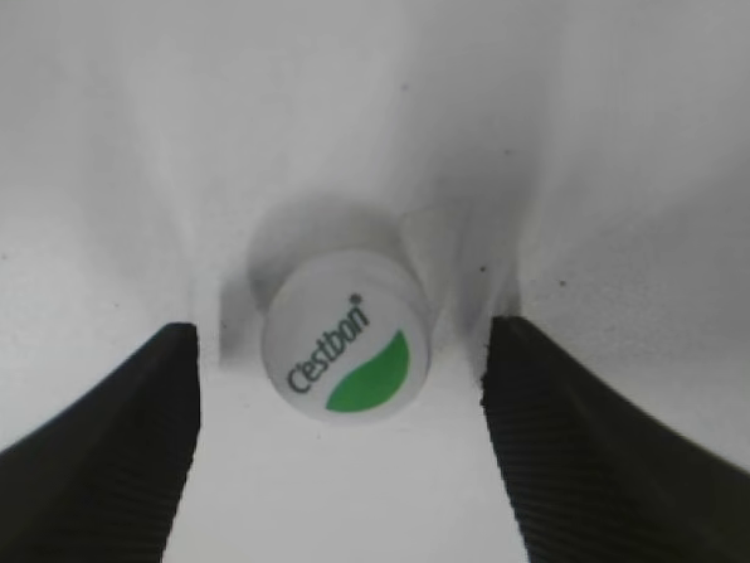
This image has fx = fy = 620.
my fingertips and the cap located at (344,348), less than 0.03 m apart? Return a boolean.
true
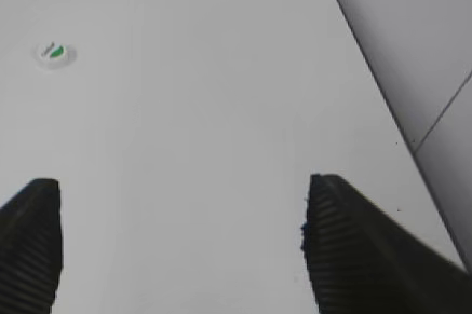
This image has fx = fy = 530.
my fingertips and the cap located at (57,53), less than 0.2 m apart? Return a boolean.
false
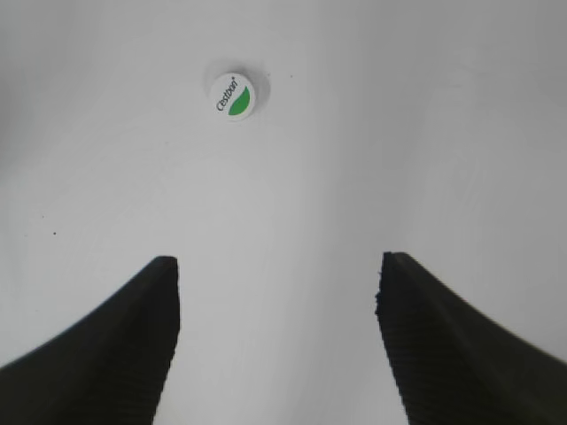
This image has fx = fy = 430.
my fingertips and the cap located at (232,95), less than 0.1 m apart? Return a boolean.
false
